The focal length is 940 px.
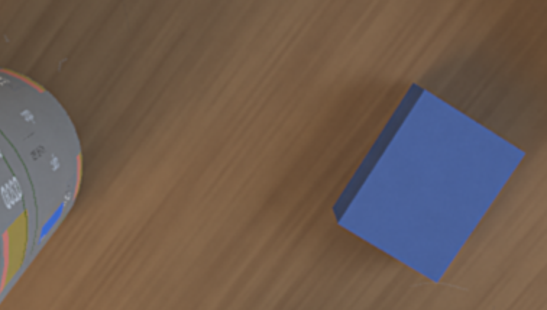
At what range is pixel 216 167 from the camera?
1.092ft

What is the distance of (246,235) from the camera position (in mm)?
338

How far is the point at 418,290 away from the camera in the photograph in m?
0.343

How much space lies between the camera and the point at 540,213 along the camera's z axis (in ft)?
1.112

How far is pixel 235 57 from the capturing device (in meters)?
0.326

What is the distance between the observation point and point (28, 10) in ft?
1.054

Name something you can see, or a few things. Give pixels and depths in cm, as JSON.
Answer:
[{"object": "block", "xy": [426, 183], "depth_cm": 31.3}]

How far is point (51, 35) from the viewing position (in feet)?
1.059
